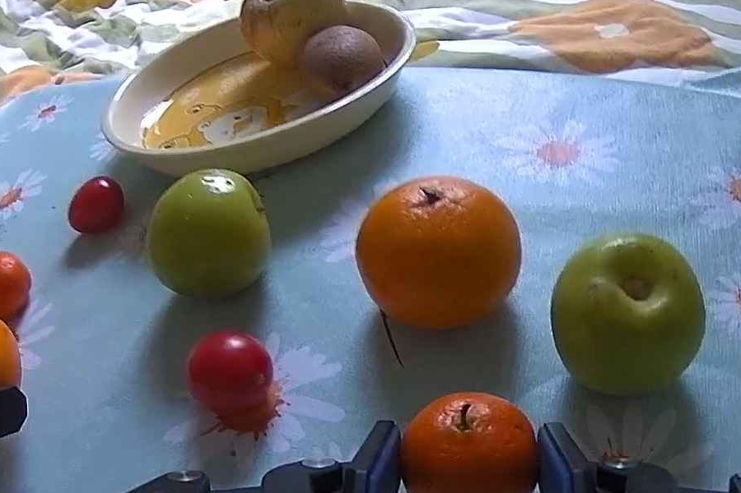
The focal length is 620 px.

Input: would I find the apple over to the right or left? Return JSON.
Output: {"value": "right"}
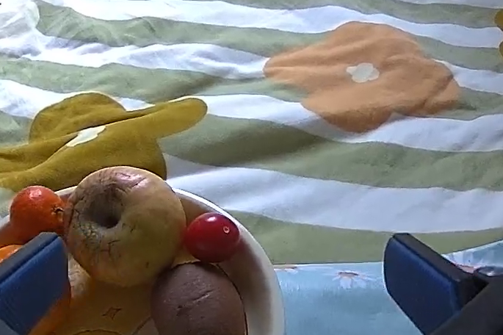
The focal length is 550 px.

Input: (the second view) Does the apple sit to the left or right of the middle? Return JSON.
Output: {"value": "left"}
